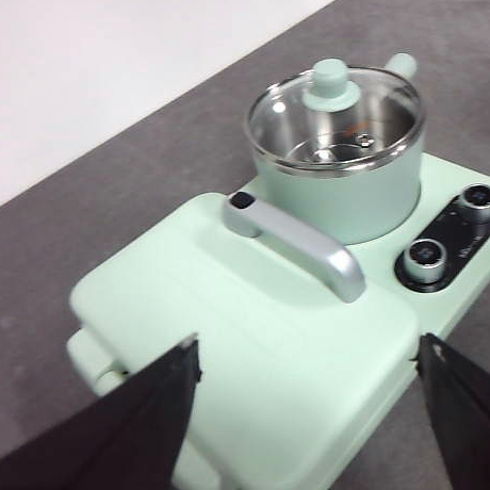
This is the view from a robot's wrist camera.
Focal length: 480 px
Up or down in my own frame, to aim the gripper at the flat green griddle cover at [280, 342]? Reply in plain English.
For pointing at the flat green griddle cover at [280, 342], the required vertical shift in the gripper frame is down.
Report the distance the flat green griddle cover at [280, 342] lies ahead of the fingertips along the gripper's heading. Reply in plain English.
For the fingertips to be even with the flat green griddle cover at [280, 342], the arm must advance 184 mm.
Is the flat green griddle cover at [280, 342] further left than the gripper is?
Yes.
